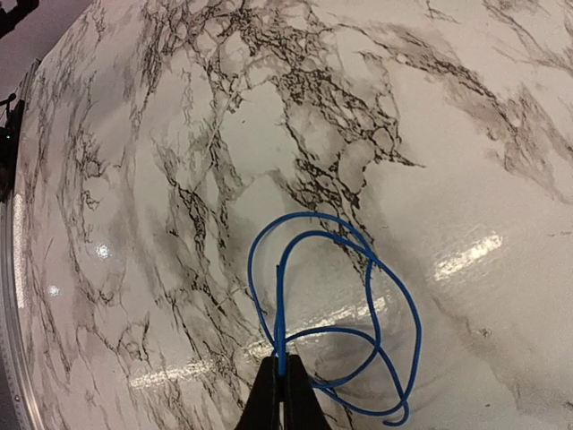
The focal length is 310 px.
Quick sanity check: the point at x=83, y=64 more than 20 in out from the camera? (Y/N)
N.
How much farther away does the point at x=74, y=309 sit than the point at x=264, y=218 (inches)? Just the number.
2.3
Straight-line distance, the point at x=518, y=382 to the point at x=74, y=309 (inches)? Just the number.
11.8
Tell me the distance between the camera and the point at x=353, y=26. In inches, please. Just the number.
6.0
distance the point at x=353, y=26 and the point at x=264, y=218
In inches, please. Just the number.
4.8
